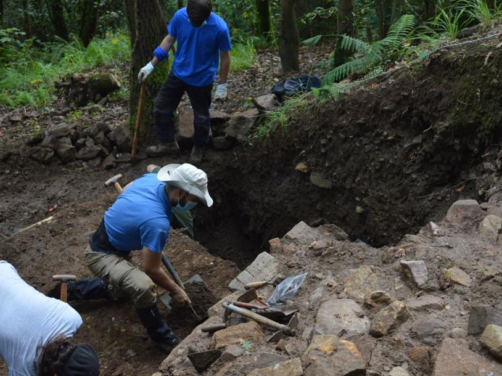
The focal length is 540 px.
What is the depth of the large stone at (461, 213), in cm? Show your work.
Endpoints: (444, 218), (482, 210)
Real span ≈ 25.9 cm
Apparent span = √((482 - 444)² + (218 - 210)²) = 39 px
Distance from the camera = focal length × real span / apparent span = 540 × 25.9 / 39 = 358.6 cm
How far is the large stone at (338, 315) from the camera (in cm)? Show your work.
Endpoints: (315, 319), (368, 319)
Real span ≈ 28.5 cm
Apparent span = 368 - 315 = 53 px
Distance from the camera = focal length × real span / apparent span = 540 × 28.5 / 53 = 290.4 cm
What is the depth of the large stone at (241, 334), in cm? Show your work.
Endpoints: (213, 339), (262, 330)
Real span ≈ 28.0 cm
Apparent span = √((262 - 213)² + (339 - 330)²) = 50 px
Distance from the camera = focal length × real span / apparent span = 540 × 28.0 / 50 = 302.4 cm
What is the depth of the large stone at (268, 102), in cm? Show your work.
Endpoints: (263, 94), (273, 111)
Real span ≈ 23.0 cm
Apparent span = √((273 - 263)² + (111 - 94)²) = 20 px
Distance from the camera = focal length × real span / apparent span = 540 × 23.0 / 20 = 621.0 cm
